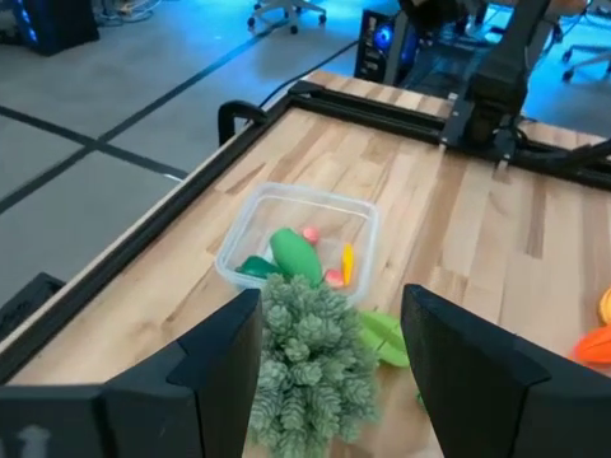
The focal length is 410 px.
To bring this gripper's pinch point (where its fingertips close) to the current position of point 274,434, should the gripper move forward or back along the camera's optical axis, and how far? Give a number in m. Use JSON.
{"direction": "forward", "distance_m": 0.188}

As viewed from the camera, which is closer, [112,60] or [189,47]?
[112,60]

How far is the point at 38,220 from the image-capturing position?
69.30 inches

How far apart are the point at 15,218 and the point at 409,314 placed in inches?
83.33

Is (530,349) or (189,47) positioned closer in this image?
(530,349)

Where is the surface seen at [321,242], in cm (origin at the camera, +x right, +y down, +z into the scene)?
(2.2, 1.9, 57.7)

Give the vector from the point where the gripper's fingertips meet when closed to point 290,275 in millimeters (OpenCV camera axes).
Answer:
(-24, 34, 376)

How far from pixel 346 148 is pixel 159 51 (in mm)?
2908

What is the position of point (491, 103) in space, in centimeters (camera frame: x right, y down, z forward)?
(30.9, -20.8, 69.4)

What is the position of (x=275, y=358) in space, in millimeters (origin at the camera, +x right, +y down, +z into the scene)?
(-23, 99, 315)

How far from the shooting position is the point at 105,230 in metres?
1.741

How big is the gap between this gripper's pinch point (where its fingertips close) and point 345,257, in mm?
428

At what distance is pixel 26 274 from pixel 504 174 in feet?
5.498

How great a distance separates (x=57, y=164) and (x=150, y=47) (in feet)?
5.098

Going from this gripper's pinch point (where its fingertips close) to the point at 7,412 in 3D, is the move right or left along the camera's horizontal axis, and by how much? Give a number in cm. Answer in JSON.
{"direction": "left", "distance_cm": 3.2}

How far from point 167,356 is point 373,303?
458 mm

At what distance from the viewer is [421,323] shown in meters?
0.092

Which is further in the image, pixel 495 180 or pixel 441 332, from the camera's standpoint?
pixel 495 180

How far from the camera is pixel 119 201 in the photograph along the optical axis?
6.169 feet

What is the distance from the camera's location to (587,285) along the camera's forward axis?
0.549 metres

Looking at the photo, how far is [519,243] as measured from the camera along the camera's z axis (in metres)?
0.597

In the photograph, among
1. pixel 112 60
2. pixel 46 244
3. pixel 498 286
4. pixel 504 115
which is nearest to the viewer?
pixel 498 286

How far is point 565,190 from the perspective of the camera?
27.40 inches

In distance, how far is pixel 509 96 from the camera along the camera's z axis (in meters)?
0.658

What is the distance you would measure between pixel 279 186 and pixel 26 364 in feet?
1.157

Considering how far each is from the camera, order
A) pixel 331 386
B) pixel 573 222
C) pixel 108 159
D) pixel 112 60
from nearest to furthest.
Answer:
pixel 331 386, pixel 573 222, pixel 108 159, pixel 112 60

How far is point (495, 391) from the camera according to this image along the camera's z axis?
0.212 ft
